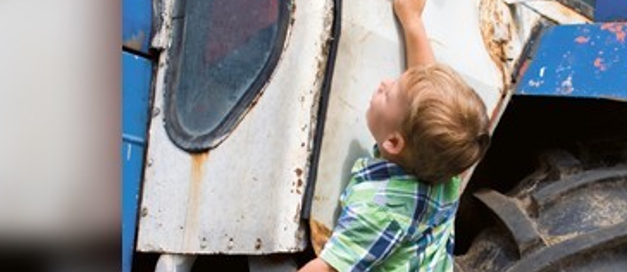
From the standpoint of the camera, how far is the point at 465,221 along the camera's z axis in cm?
250

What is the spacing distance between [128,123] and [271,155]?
1.04ft

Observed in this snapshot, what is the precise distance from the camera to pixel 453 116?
2014mm

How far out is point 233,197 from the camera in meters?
2.13

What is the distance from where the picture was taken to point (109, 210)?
0.59 metres

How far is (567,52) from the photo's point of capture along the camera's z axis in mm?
2573

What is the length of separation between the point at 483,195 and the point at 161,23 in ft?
2.26

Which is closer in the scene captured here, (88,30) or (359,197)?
(88,30)

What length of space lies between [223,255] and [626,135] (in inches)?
35.7

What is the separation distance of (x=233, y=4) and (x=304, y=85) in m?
0.24

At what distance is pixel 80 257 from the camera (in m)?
0.57

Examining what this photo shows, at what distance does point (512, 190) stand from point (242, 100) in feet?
2.21

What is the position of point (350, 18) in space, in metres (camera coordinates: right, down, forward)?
(0.06, -0.20, 2.15)

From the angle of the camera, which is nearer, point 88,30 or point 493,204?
point 88,30

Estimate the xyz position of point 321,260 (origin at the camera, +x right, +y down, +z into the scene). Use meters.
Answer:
(0.01, 0.20, 2.01)

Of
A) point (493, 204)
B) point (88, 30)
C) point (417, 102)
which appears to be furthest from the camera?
point (493, 204)

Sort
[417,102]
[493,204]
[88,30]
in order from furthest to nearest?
1. [493,204]
2. [417,102]
3. [88,30]

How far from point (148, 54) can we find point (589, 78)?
86 centimetres

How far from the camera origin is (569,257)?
2.26 m

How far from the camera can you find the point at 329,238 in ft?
6.70

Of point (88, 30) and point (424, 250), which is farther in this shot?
point (424, 250)

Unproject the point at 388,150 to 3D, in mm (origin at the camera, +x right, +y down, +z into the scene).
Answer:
(120, 23, 2050)

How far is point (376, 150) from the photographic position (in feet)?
7.24
